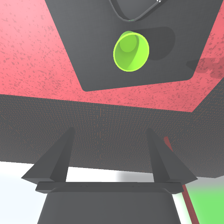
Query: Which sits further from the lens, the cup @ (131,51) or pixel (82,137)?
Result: pixel (82,137)
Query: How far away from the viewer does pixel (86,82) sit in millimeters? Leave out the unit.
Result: 397
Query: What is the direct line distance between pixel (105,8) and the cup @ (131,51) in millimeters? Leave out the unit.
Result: 115
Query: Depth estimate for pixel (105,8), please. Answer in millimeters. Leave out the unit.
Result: 251
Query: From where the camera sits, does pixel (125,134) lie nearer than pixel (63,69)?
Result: nope
